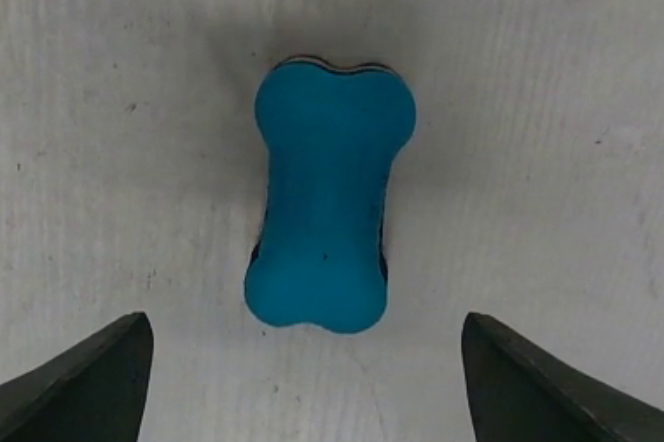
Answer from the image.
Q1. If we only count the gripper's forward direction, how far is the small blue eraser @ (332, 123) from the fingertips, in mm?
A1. Around 51 millimeters

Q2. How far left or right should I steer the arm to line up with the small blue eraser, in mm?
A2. 7 millimeters to the right

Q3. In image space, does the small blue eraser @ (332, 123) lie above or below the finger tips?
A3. Above

